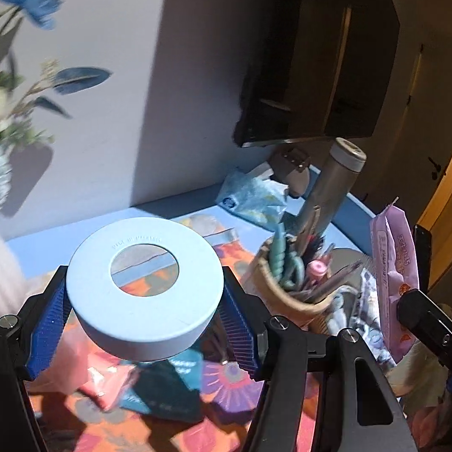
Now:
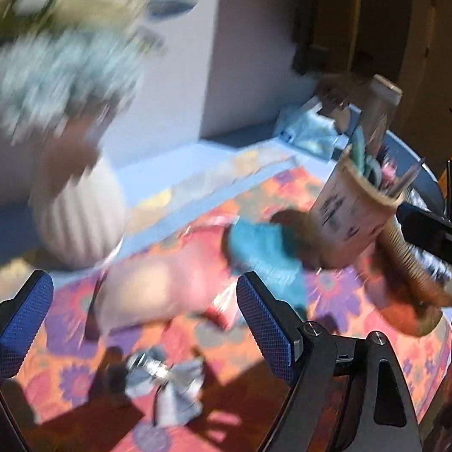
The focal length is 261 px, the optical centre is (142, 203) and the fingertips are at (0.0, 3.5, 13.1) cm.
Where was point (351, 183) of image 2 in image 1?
[262, 284]
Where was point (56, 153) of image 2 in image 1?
out of view
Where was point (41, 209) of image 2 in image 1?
out of view
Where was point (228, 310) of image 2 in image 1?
[108, 393]
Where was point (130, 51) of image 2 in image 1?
out of view
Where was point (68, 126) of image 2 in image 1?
out of view
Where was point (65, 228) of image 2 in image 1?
out of view
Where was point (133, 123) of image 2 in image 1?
[52, 190]
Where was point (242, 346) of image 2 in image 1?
[120, 427]
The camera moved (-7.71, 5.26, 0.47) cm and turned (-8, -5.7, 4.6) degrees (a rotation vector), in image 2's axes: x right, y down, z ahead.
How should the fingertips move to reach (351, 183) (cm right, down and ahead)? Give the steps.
Match in image 1: (262, 284)
Lens distortion: too large to triangulate
Estimated depth ≈ 19.6 cm
Right of the camera ≈ 20.6 cm
Down from the camera ≈ -2.0 cm
From the fingertips = (right, down, depth) - fingertips = (20.6, -2.0, 19.6) - (0.0, 3.5, 13.1) = (20.6, -5.5, 6.5) cm
Between the fingers? no
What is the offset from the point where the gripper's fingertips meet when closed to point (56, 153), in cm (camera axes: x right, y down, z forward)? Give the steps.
Match in image 1: out of view, so can't triangulate
Estimated depth ≈ 17.3 cm
Right of the camera ≈ -6.0 cm
Down from the camera ≈ -3.5 cm
From the fingertips = (right, down, depth) - fingertips = (-6.0, -3.5, 17.3) - (0.0, 3.5, 13.1) = (-6.0, -7.0, 4.2) cm
Between the fingers? no
